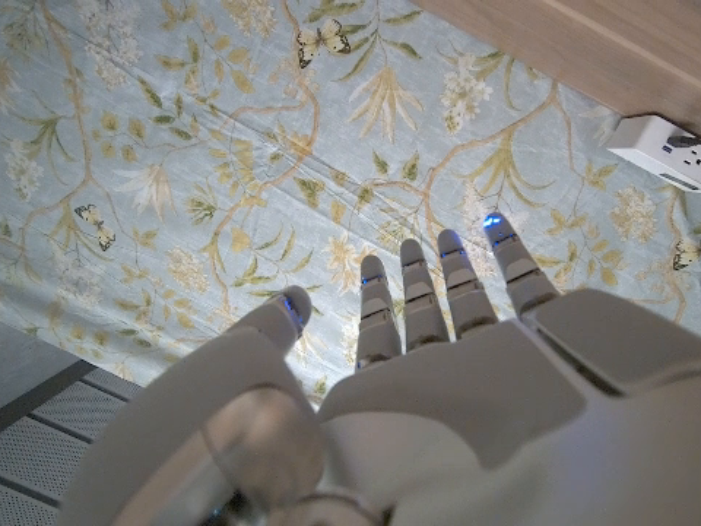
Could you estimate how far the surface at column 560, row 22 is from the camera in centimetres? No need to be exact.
about 32 centimeters
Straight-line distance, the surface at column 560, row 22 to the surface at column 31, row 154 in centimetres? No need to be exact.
about 86 centimeters
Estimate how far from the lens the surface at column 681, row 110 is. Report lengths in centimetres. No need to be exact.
about 35 centimeters
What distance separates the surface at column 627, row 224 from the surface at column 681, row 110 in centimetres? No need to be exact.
about 18 centimeters
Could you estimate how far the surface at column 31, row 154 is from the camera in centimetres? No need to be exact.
about 67 centimeters
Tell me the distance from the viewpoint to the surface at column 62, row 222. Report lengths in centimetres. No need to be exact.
about 69 centimeters
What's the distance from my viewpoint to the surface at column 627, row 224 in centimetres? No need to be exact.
about 48 centimeters
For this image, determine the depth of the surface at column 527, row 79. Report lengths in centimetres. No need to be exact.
about 46 centimeters
